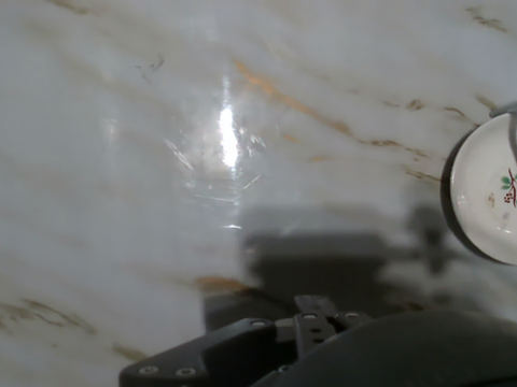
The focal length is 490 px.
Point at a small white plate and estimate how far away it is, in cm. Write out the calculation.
Pixel: (492, 205)
Edge pixels: (471, 133), (516, 264)
Span in pixels = sqrt((516 - 471)**2 + (264 - 133)**2) = 139 px
Physical span ~ 9.4 cm
Distance from the camera = focal length * physical span / span in pixels = 490 * 9.4 / 139 = 33.1 cm
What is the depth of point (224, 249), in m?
0.34
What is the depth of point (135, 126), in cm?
34.4
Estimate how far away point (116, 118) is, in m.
0.34
